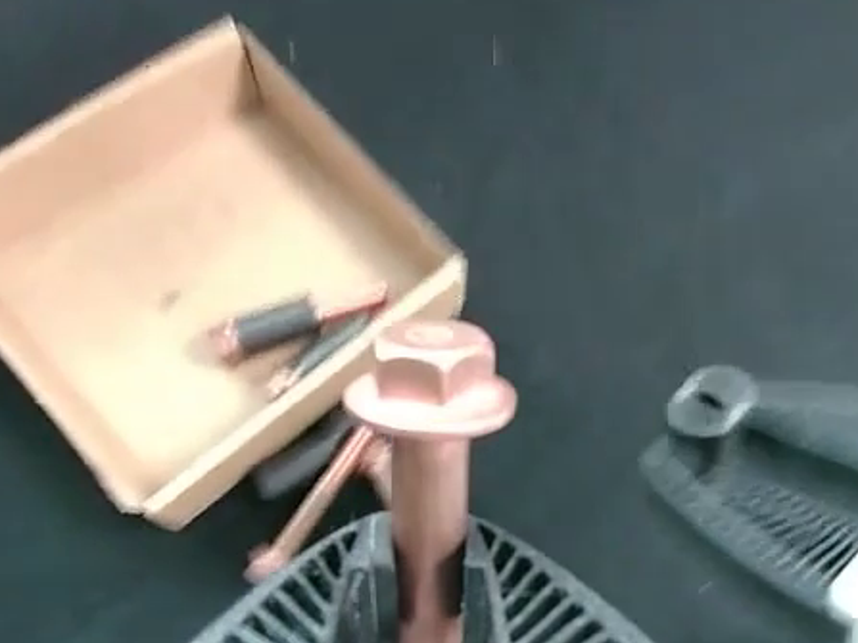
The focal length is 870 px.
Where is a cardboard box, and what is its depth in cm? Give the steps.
Pixel: (35, 242)
Edges: (23, 385), (347, 132)
Size in the image = sqrt((347 - 23)^2 + (385 - 132)^2) = 411 px
Physical size ≈ 16.8 cm
Distance = focal length * physical size / size in the image = 870 * 16.8 / 411 = 35.6 cm
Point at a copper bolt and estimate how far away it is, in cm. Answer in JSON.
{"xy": [429, 455], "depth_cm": 11.6}
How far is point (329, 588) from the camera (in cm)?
11.6
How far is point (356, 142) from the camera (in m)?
0.430
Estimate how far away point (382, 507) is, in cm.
36.5
